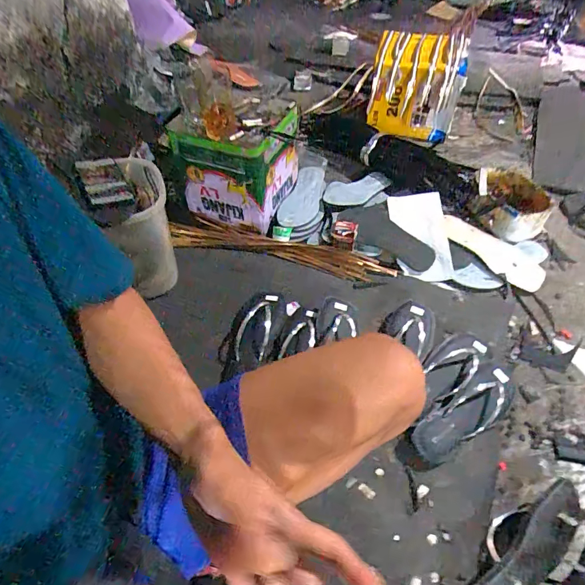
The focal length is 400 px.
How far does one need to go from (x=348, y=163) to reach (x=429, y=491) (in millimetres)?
918

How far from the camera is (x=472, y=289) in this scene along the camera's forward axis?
0.887 m

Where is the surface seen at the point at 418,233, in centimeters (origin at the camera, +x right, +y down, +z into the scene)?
(29.8, -13.9, 95.5)

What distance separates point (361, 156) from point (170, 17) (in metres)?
0.608

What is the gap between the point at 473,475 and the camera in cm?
62.1

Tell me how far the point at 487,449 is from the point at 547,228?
0.611 metres

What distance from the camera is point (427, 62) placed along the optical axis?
1.153m

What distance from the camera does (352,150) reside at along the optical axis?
3.859 feet

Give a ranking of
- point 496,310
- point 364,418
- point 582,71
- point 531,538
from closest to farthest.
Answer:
point 364,418 → point 531,538 → point 496,310 → point 582,71

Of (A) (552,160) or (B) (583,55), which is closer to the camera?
(A) (552,160)

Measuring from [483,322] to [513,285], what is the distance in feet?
0.446

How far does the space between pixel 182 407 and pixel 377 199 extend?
2.784 ft

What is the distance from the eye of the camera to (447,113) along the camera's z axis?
1.234 metres

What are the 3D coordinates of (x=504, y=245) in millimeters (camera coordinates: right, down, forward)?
(506, -113, 965)

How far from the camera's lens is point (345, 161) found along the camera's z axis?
4.002 feet

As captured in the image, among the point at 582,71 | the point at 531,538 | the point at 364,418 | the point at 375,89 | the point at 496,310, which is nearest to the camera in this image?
the point at 364,418

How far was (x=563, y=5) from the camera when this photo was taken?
1.782 metres

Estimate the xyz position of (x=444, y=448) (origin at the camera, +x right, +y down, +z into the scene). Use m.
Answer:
(0.238, 0.246, 0.635)

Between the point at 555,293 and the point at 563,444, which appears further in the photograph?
the point at 555,293

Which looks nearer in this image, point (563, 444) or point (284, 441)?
point (284, 441)

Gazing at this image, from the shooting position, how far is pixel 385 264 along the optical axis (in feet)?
3.098

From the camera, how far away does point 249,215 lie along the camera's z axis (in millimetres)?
1011

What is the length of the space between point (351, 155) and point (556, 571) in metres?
1.032
